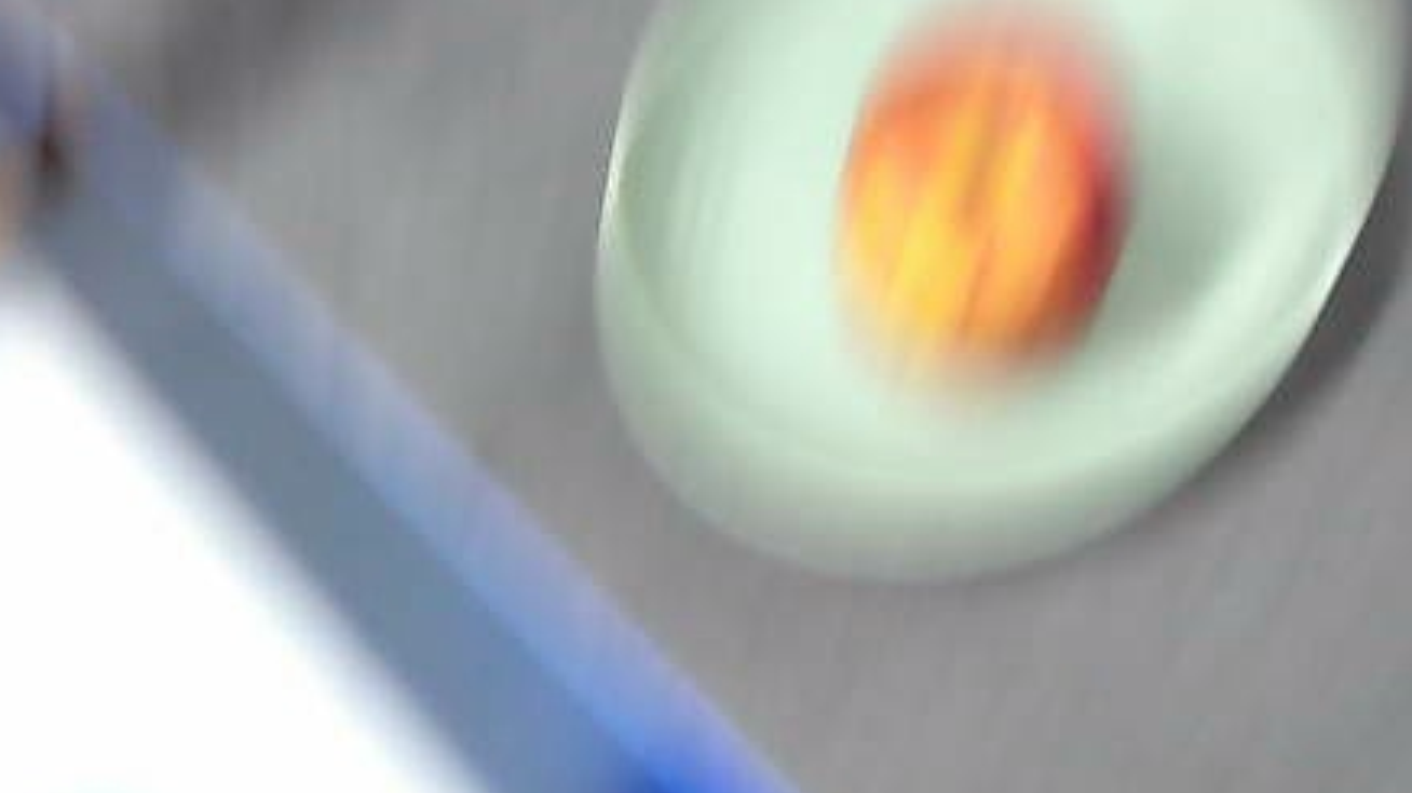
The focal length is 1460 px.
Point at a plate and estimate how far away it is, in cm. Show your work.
Pixel: (740, 386)
Opposite edges: (600, 208), (1371, 208)
Apparent span = 1371 - 600 = 771 px
True span: about 21.0 cm
Distance from the camera = focal length * true span / apparent span = 1460 * 21.0 / 771 = 39.8 cm
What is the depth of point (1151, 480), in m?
0.365
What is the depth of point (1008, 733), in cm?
35.2
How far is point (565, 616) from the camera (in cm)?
39.1
